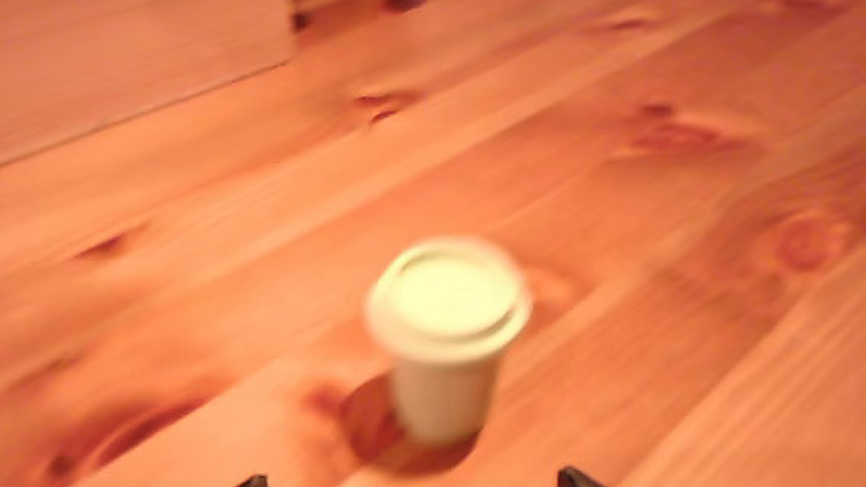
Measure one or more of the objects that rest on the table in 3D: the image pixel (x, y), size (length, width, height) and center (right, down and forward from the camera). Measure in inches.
- white lidded cup: [449, 310]; [1.3, 1.3, 1.7]; [0.2, 1.1, 6.6] in

